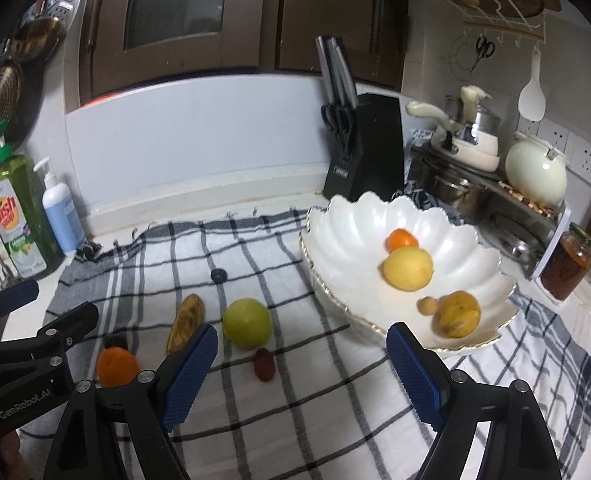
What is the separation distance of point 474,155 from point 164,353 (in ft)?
2.018

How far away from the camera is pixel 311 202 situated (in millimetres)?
495

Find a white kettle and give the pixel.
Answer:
(536, 174)

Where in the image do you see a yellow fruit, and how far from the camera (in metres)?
[407, 269], 0.267 metres

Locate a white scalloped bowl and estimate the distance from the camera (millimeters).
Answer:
(345, 238), 354 millimeters

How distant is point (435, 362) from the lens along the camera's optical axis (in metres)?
0.070

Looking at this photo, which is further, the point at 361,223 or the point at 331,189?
the point at 331,189

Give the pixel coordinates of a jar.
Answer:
[567,262]

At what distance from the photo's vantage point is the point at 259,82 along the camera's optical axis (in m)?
0.378

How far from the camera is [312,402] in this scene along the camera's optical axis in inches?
7.11

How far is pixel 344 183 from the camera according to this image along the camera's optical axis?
0.453 m

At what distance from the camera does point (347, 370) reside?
208 millimetres

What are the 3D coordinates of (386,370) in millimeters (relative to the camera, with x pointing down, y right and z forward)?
(127, 89, 207)

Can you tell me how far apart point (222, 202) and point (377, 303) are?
13.38 inches

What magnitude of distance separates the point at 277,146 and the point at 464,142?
1.285 feet

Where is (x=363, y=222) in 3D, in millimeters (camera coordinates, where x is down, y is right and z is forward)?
(-28, 104, 371)

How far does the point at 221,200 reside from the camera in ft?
1.520

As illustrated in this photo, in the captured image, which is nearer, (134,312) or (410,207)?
(134,312)

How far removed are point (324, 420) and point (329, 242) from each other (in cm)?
22.1

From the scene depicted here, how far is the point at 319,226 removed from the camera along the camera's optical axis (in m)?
0.320

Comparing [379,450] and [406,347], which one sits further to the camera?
[379,450]
